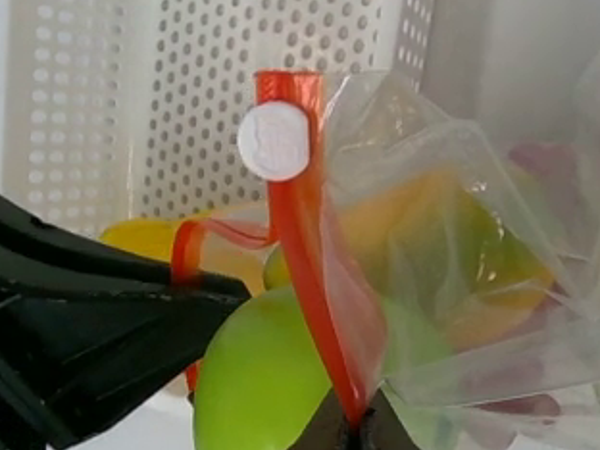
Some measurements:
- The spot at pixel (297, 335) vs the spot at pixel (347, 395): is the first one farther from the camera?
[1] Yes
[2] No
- 1
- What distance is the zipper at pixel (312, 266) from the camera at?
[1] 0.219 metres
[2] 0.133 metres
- 2
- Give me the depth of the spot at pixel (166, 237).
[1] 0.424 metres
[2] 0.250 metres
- 1
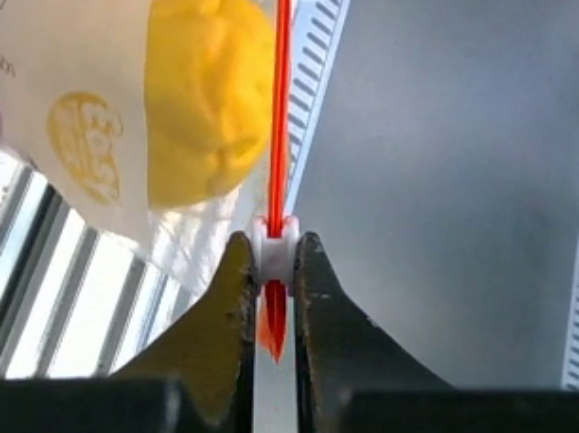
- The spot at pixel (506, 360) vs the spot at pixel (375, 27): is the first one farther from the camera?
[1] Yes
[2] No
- 1
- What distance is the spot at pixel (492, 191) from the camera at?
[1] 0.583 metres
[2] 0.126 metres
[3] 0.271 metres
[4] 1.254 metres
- 1
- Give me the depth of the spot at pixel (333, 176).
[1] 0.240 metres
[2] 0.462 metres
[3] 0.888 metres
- 2
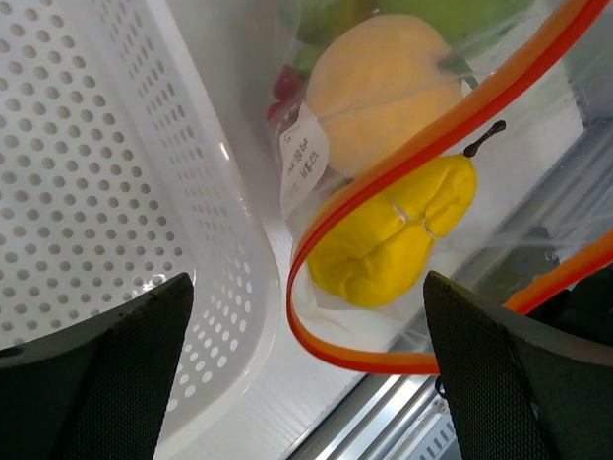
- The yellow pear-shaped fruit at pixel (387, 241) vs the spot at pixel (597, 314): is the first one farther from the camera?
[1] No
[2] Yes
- 1
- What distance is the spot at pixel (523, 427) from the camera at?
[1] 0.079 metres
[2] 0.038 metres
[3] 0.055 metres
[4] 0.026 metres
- 1
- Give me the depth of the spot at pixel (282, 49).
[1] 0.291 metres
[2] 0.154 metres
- 1
